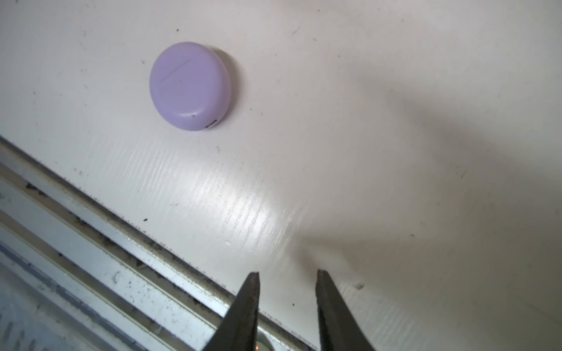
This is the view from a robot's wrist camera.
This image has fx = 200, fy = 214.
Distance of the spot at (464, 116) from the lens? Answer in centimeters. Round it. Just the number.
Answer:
12
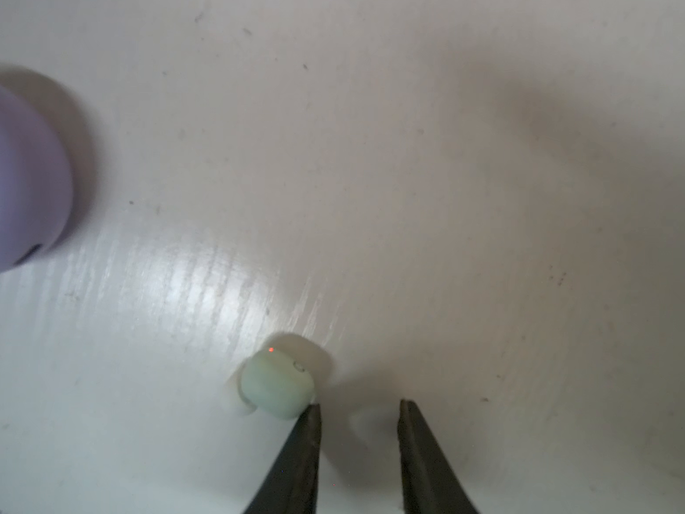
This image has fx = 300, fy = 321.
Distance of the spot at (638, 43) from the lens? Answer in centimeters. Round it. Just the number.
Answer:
8
